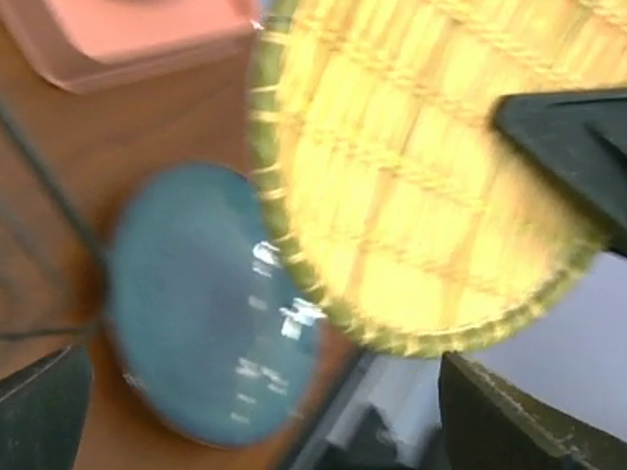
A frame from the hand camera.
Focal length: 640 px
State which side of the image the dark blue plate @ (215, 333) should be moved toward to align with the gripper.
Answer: Right.
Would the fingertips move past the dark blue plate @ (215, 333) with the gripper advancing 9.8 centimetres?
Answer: No.
